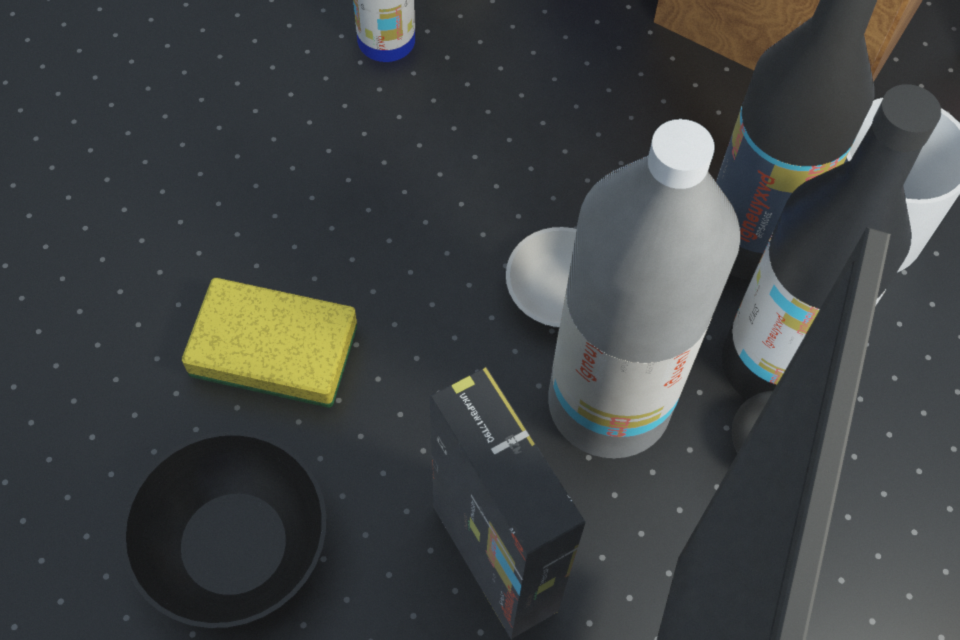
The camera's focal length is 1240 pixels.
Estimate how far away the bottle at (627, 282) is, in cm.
69.8
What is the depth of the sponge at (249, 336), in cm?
87.4
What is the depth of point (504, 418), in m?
0.67
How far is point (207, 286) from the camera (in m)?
0.91
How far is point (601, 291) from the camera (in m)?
0.67
